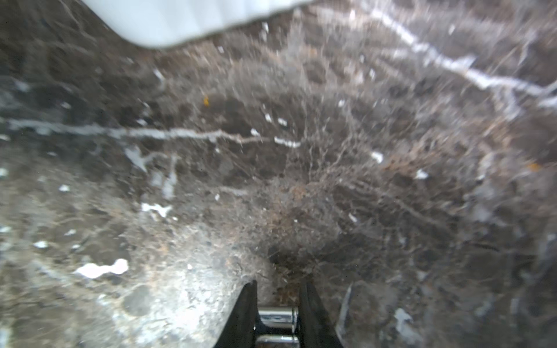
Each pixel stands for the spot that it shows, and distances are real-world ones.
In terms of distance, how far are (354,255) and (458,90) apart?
0.409 feet

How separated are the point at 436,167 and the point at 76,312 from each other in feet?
0.764

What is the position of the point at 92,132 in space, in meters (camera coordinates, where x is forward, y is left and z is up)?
(0.129, 0.121, 0.028)

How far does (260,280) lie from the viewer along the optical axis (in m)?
0.115

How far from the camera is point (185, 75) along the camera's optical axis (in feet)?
0.441

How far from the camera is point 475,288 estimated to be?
0.114 metres

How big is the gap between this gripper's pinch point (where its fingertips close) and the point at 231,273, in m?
0.034

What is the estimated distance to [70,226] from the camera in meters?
0.120

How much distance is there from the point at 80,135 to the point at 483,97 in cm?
26.9

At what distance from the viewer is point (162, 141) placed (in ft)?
0.419

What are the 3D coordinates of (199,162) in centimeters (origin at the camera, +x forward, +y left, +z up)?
(12.6, 4.9, 1.0)

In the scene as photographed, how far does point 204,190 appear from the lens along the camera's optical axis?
12.3cm

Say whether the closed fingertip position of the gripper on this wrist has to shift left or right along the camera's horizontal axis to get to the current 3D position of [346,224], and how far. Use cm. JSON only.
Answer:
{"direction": "right", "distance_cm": 4.3}

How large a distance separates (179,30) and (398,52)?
148mm

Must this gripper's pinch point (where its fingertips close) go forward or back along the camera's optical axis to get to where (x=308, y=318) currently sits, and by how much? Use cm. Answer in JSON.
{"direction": "back", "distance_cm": 2.5}

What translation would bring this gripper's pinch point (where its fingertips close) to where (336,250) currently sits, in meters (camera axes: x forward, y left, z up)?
(0.023, -0.036, 0.010)

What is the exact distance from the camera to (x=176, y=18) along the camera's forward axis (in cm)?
12.1

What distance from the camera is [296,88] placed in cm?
13.3

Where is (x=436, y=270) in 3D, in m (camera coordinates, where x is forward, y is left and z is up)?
(0.116, -0.096, -0.051)

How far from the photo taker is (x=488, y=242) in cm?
11.8

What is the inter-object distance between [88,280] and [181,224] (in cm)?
6.1

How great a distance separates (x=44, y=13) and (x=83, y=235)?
154 mm

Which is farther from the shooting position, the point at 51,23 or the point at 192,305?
the point at 51,23

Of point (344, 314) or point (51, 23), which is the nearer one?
point (344, 314)
